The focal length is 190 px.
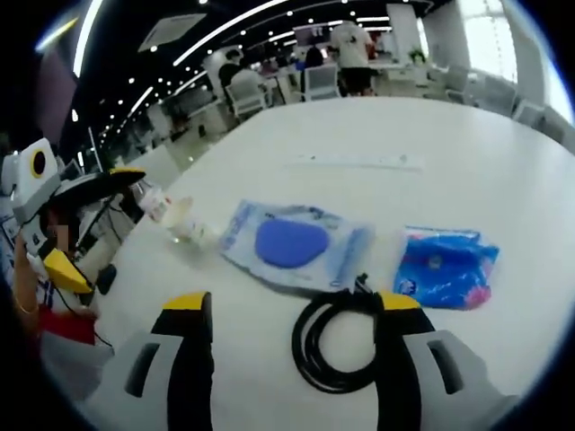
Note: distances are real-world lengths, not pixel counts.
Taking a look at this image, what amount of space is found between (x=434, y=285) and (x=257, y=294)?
0.207 meters

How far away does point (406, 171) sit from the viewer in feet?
0.970

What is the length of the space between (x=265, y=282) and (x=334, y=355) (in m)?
0.124

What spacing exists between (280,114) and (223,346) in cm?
87.0

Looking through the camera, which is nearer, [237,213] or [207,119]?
[237,213]

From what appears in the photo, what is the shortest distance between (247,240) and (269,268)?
2.83 inches

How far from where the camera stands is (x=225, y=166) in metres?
0.529

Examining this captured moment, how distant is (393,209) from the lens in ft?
0.820

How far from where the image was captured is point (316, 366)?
13.4 cm

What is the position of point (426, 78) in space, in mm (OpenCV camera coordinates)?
(1908, -1890, 1676)

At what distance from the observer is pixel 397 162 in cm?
32.0

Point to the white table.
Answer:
(467, 162)

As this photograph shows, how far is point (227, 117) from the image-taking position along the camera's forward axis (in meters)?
3.608

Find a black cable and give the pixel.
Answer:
(328, 346)

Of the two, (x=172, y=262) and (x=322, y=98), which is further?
(x=322, y=98)

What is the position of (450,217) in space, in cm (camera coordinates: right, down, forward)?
(22.8, 0.8, 20.3)

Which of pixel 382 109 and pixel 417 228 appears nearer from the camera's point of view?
pixel 417 228

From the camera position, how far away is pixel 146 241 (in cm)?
38.7

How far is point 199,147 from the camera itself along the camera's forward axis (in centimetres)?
373.2
